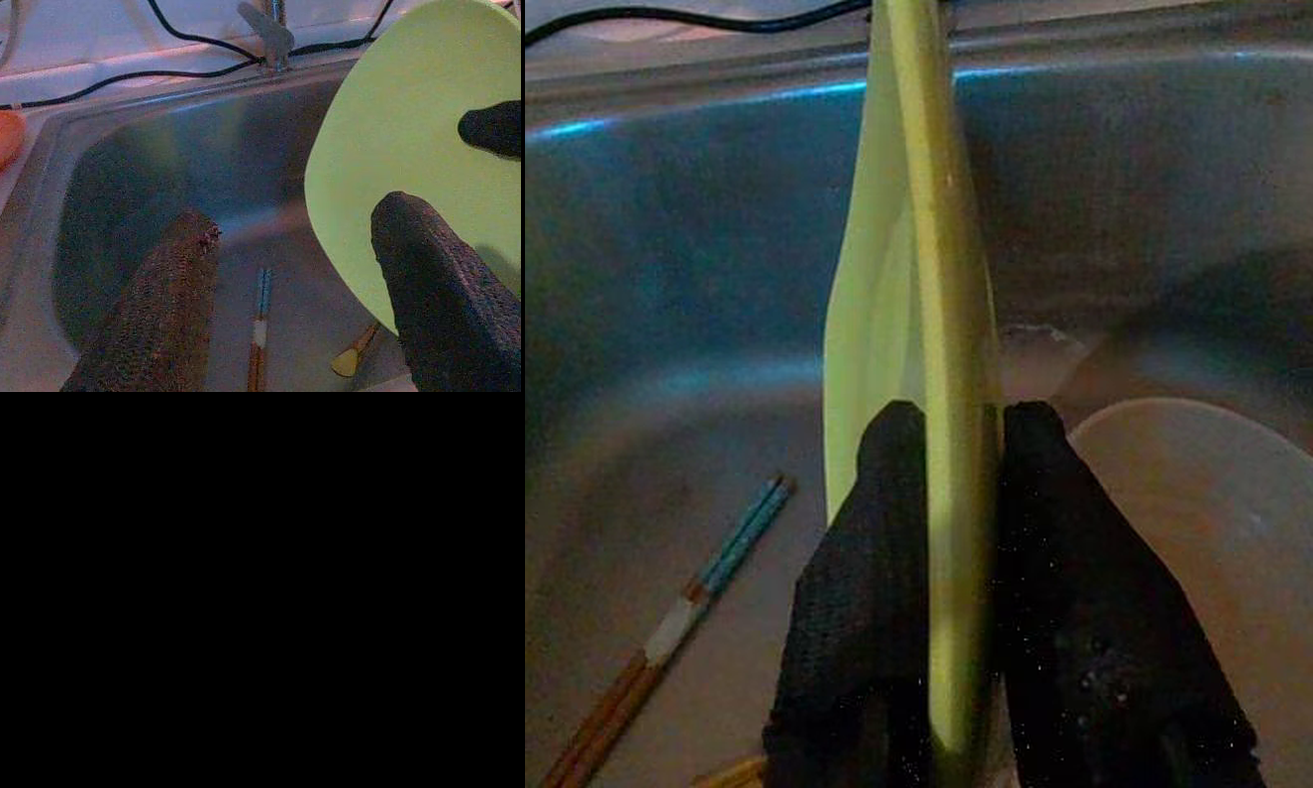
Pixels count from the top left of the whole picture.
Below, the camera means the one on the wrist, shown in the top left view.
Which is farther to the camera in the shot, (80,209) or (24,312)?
(80,209)

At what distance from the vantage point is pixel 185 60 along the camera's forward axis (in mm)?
487

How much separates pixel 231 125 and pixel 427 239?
384 mm

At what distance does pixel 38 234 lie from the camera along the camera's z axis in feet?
0.789

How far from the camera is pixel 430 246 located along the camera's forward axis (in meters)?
0.078

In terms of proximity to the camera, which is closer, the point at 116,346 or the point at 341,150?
the point at 116,346

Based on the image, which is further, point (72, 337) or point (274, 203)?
point (274, 203)

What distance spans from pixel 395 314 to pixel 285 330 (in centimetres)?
30.8

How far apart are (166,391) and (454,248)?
0.188ft

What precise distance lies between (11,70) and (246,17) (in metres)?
0.264

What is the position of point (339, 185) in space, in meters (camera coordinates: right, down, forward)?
(0.069, -0.009, 0.352)

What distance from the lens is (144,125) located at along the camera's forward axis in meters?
0.406

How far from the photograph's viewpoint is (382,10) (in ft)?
1.822

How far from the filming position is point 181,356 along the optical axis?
0.070m

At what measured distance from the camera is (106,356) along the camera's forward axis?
0.061m

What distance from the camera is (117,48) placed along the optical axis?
468 mm

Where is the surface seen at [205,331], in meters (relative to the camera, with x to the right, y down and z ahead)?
(-0.011, 0.028, 0.084)

